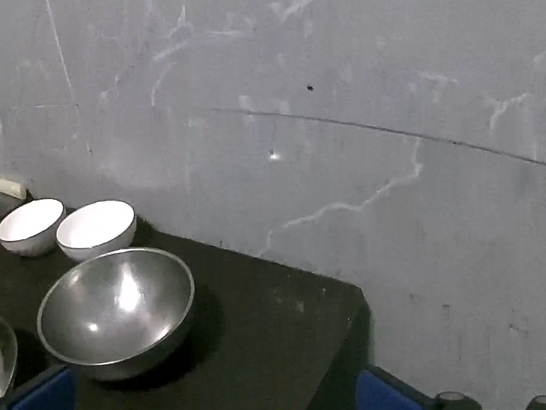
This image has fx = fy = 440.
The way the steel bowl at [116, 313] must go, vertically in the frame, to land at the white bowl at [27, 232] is up.
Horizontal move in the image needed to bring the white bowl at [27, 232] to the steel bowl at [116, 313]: right.
